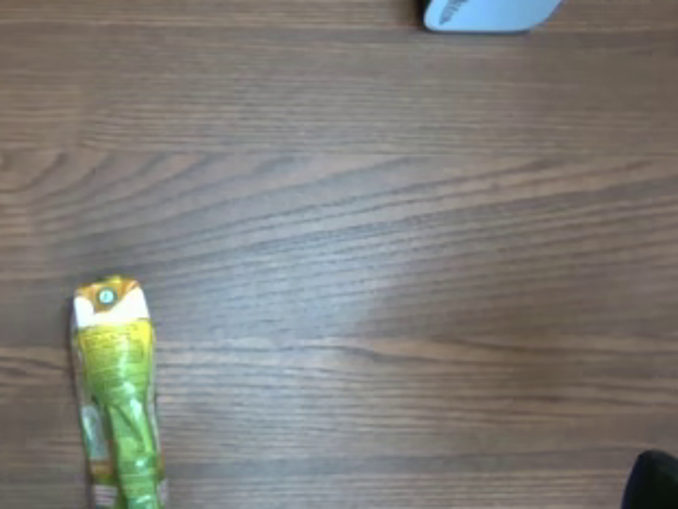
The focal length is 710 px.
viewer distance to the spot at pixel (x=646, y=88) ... 0.551 metres
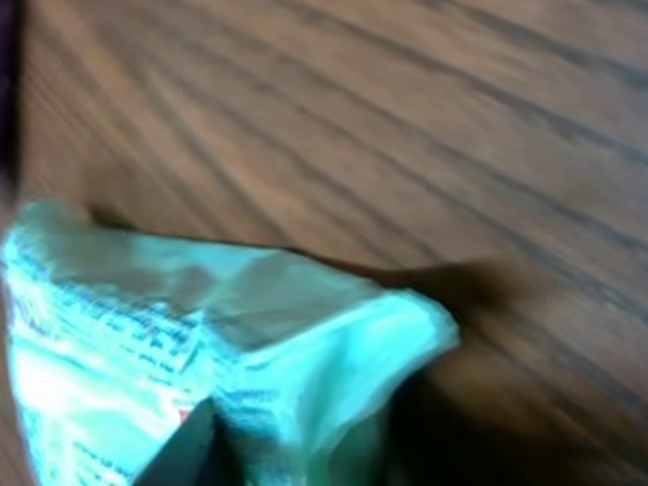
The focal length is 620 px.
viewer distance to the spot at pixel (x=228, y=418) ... 0.086 metres
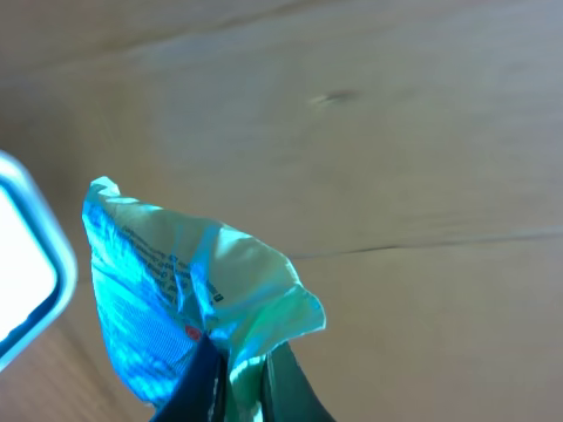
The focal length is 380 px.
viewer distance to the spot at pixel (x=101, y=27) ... 0.183 metres
